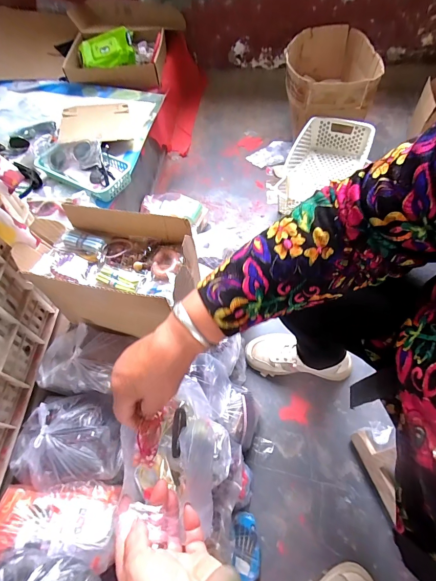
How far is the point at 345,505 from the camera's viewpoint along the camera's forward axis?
0.617m

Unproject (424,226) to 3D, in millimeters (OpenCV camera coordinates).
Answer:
(151, -47, 225)

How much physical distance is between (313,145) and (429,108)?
0.380 m

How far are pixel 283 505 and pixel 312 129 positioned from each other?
1.007 m

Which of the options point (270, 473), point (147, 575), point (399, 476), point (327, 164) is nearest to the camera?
point (147, 575)

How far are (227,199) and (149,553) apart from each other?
1001 mm

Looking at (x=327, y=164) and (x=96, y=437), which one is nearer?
(x=96, y=437)

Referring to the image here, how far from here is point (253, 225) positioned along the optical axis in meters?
0.982

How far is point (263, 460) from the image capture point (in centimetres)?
66.6

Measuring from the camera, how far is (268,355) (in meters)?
0.726

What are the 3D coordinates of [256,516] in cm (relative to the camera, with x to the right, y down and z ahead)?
(7.4, 43.2, 61.8)

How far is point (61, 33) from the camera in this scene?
4.248ft

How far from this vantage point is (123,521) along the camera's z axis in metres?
0.305

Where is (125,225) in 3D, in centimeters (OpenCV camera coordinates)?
(-15.7, -11.1, 53.0)

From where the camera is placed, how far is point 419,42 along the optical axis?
4.260 ft

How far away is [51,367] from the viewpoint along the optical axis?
56.9cm

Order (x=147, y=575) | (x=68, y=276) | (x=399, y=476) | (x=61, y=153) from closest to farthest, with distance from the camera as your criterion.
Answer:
1. (x=147, y=575)
2. (x=399, y=476)
3. (x=68, y=276)
4. (x=61, y=153)

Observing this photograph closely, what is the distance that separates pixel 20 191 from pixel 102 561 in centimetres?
87.7

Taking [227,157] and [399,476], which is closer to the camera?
[399,476]

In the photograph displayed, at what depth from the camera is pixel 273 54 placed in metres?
1.458

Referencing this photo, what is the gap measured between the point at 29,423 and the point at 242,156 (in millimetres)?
1093

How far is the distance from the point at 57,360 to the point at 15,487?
0.630 ft

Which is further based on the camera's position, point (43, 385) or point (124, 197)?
point (124, 197)
